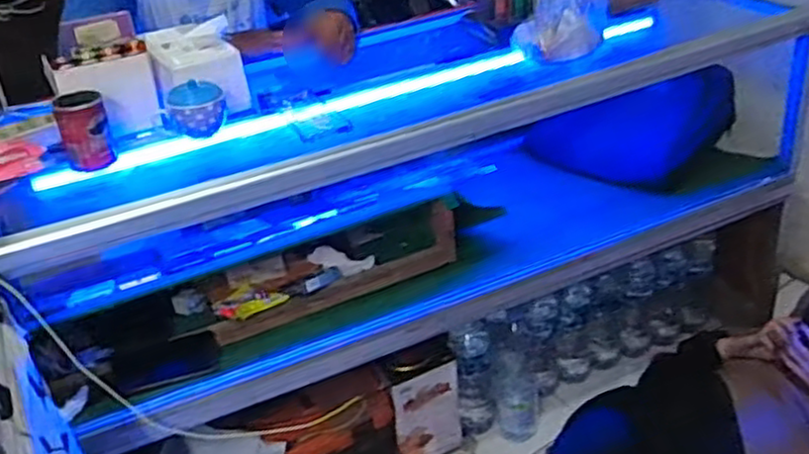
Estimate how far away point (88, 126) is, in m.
0.986
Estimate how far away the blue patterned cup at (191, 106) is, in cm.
107.4
